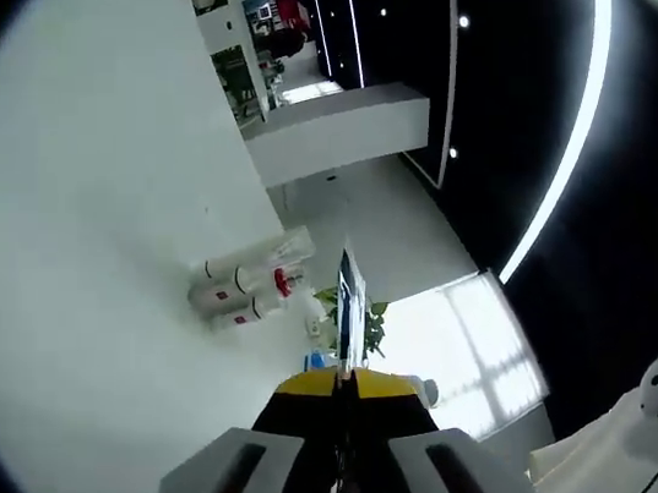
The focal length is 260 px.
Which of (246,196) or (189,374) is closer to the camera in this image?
(189,374)

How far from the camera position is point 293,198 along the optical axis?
3610 millimetres

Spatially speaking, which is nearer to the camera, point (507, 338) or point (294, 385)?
point (294, 385)

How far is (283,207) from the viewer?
354.4 cm

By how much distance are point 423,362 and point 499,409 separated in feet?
3.333

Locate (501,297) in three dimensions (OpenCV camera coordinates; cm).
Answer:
(195.5, 58.5, 243.0)

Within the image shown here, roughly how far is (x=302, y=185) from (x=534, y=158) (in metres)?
3.038

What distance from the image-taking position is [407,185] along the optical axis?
3522 mm

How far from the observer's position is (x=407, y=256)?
2889mm

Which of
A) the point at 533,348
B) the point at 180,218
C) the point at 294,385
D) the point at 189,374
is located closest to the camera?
the point at 294,385

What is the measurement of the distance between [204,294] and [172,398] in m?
0.146

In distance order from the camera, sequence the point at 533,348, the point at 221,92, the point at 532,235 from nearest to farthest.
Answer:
the point at 221,92
the point at 532,235
the point at 533,348

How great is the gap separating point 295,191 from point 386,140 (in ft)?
4.976

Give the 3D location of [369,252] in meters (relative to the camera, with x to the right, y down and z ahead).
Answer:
(0.469, 0.072, 2.985)

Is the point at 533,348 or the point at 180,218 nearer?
the point at 180,218

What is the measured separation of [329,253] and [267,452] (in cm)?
299.8

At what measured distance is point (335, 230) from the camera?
321.8 cm

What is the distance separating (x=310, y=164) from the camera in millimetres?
2846

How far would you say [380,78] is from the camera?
3.722 m

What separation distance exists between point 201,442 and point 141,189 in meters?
0.310

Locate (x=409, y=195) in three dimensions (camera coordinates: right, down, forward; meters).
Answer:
(1.113, -0.715, 3.416)

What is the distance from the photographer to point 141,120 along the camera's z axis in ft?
0.874

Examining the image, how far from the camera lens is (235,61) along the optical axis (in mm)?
2365
